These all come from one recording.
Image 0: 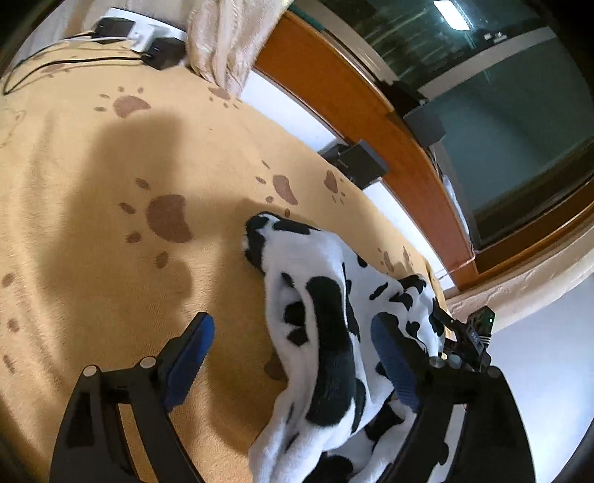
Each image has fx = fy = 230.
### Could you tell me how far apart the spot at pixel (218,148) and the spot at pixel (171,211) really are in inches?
4.2

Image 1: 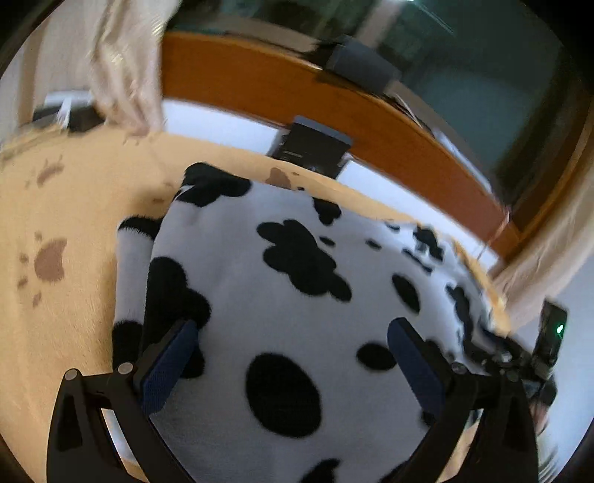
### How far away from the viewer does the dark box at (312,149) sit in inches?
12.3

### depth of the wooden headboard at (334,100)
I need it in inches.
10.8

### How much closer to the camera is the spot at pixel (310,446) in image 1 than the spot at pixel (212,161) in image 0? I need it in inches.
5.4

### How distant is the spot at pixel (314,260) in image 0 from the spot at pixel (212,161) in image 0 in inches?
6.1

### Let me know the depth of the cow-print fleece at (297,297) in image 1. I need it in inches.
5.2

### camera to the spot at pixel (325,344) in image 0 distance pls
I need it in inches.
4.3

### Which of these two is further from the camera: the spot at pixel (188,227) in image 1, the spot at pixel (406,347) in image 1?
spot at pixel (188,227) in image 1

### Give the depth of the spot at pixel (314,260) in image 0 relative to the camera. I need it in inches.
5.7

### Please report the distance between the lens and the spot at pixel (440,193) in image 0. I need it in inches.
17.1

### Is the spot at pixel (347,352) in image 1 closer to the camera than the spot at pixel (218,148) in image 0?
yes

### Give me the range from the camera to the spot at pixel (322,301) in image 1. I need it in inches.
5.4

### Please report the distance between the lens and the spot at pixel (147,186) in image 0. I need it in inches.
6.1

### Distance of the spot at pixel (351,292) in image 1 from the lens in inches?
6.0

